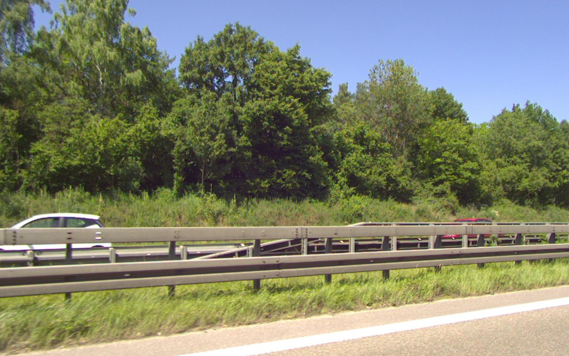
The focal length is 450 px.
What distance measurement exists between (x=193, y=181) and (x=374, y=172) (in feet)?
57.0

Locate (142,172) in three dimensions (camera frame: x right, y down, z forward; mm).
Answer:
(-10675, -352, 33106)

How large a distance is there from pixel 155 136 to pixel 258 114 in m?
7.98

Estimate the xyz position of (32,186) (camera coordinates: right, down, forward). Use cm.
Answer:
(-1831, 60, 3153)

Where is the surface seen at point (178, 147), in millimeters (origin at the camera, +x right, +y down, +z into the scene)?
(-7756, -2103, 32397)

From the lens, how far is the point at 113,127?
32846mm

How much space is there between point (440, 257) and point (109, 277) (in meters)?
5.88

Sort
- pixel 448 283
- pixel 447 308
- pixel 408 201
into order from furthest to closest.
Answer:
pixel 408 201 > pixel 448 283 > pixel 447 308

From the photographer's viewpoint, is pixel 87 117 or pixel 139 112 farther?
pixel 139 112

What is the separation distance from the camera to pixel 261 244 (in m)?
9.38

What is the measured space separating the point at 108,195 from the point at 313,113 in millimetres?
19312

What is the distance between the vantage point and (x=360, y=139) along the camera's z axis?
148 feet

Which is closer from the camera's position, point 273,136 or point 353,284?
point 353,284

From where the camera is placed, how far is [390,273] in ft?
27.3

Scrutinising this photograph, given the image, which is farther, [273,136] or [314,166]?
[314,166]

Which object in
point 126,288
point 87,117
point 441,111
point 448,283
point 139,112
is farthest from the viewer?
point 441,111

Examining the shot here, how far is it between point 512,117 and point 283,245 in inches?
2205

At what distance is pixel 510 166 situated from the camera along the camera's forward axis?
185ft

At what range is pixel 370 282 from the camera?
705 cm

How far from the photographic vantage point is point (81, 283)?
5018mm

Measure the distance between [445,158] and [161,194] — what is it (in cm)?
3006

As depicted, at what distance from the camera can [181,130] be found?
3190 cm

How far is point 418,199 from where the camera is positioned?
149 ft
